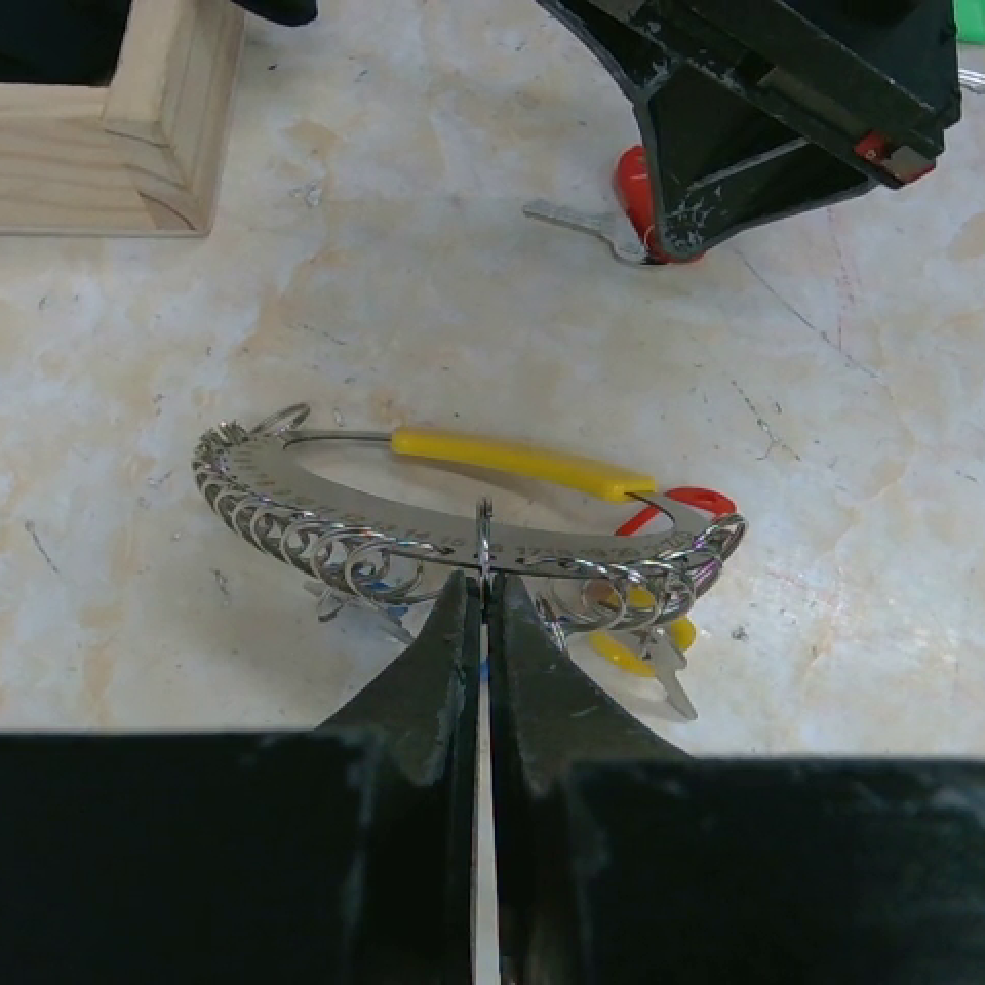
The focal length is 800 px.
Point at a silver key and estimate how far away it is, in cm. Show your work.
Location: (612, 226)
Endpoints: (543, 199), (645, 248)
Size in pixels = √((645 - 543)² + (248 - 199)²) = 113 px
Actual size ≈ 3.9 cm
Distance = focal length × actual size / size in pixels = 800 × 3.9 / 113 = 27.6 cm
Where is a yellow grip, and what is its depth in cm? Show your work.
Location: (581, 473)
Endpoints: (392, 433), (655, 492)
Size in pixels = √((655 - 392)² + (492 - 433)²) = 270 px
Actual size ≈ 8.0 cm
Distance = focal length × actual size / size in pixels = 800 × 8.0 / 270 = 23.7 cm
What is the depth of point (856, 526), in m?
0.24
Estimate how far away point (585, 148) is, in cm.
28.6
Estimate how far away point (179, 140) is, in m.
0.24
